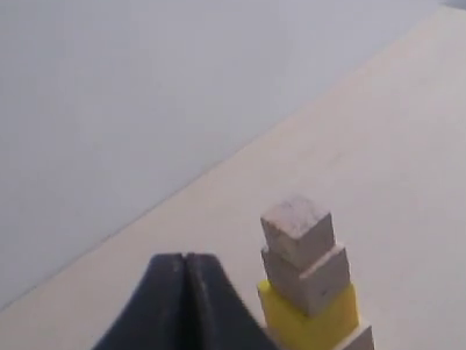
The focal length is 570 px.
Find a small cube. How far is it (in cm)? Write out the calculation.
Pixel: (298, 227)
Edges: (268, 210), (329, 249)
Size in the image = sqrt((329 - 268)^2 + (249 - 210)^2) = 72 px
Physical size: about 5.6 cm
Distance = focal length * physical size / size in the image = 570 * 5.6 / 72 = 44.3 cm
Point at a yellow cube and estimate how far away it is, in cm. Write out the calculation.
Pixel: (308, 337)
Edges: (266, 321), (358, 325)
Size in the image = sqrt((358 - 266)^2 + (325 - 321)^2) = 92 px
Physical size: about 8.1 cm
Distance = focal length * physical size / size in the image = 570 * 8.1 / 92 = 50.2 cm
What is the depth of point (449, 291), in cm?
61.3
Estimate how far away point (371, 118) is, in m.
0.884
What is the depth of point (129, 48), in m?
0.719
